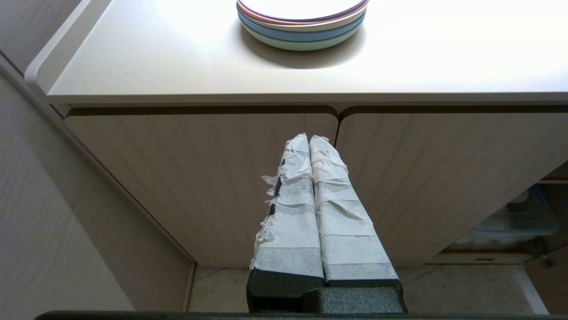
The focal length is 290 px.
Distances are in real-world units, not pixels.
Distance from the spot at pixel (36, 136) to the spot at pixel (530, 282)?
About 61.1 in.
Does the camera see the spot at pixel (292, 129) from a shorter distance than the closed cabinet doors @ (177, 178)?
Yes.
Order the spot at pixel (530, 282) and the spot at pixel (36, 136) by distance to the camera: which is closest?
The spot at pixel (36, 136).
